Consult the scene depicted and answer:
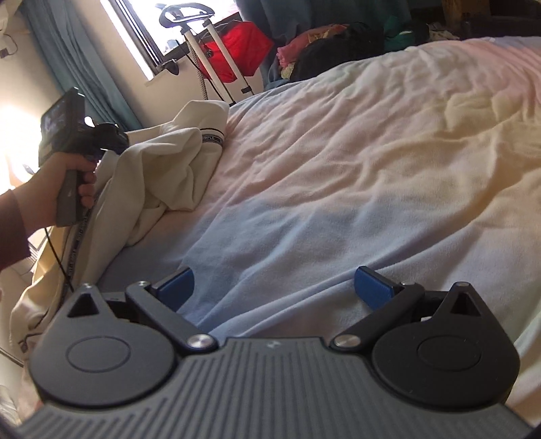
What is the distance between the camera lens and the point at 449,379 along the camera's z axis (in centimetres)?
3.6

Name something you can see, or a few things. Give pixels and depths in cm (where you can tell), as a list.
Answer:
- maroon sleeve [12, 230]
- thin black cable [59, 262]
- bed [338, 152]: 26.5 cm

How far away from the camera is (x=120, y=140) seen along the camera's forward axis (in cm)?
31.9

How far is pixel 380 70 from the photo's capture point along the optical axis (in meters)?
0.36

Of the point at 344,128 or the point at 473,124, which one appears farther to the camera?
the point at 344,128

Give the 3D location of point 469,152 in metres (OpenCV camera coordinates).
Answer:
(0.186, -0.056, 0.185)

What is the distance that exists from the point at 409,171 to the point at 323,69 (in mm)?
793

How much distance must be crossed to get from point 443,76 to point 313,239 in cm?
33.9

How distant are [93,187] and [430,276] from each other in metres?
0.39

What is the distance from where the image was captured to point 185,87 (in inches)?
57.57

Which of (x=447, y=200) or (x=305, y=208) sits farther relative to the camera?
(x=305, y=208)

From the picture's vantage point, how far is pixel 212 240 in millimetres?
252

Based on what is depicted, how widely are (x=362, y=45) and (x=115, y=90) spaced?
1622 mm

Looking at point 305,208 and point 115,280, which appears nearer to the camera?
point 305,208

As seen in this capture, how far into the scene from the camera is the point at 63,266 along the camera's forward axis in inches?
10.41

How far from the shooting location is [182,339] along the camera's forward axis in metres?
0.06

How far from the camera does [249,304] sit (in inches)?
7.07

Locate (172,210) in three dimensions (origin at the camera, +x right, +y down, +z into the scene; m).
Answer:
(-0.146, -0.001, 0.336)
